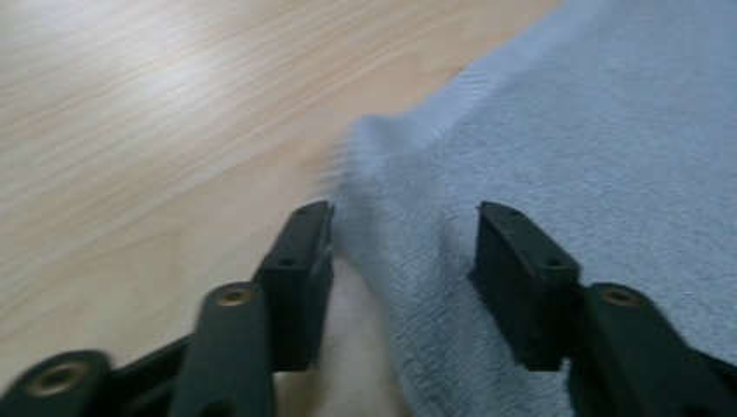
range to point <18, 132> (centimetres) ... 13.2
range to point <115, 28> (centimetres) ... 16.5
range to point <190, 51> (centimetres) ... 16.3
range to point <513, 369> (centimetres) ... 8.8
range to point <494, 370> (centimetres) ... 8.7
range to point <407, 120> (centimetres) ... 15.3
